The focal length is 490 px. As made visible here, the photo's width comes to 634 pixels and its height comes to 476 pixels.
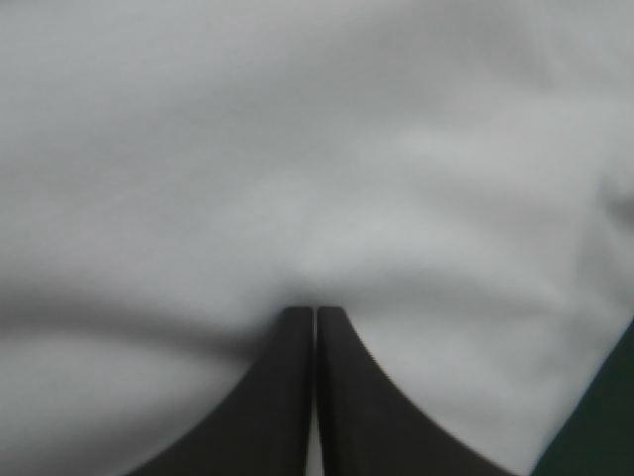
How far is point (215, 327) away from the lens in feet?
0.357

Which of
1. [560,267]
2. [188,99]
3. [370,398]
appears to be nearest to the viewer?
[370,398]

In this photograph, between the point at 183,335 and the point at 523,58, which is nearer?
the point at 183,335

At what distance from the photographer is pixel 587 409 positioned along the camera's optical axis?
0.168 meters

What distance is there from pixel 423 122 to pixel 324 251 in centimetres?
5.2

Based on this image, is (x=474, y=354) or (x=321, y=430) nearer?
(x=321, y=430)

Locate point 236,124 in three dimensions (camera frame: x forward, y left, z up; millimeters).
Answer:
(117, 18, 21)

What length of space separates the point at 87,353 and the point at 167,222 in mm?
30

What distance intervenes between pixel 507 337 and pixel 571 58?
0.344 feet

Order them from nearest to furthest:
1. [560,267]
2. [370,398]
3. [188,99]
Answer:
[370,398] < [188,99] < [560,267]

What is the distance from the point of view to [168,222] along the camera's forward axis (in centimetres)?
10.7

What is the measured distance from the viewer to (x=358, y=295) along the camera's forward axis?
0.127m

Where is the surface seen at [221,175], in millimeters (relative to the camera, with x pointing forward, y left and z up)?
(114, 21, 9)

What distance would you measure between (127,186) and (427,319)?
0.289 feet

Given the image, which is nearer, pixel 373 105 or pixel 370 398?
pixel 370 398

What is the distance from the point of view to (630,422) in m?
0.169

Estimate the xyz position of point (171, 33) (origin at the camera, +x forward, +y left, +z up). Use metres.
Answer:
(0.111, 0.032, 0.041)

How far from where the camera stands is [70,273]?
0.317ft

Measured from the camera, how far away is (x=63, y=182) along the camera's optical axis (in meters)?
0.098

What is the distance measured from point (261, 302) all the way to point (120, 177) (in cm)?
4.2

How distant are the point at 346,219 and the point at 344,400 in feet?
0.193

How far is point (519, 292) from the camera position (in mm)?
156

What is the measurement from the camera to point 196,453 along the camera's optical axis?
62 millimetres
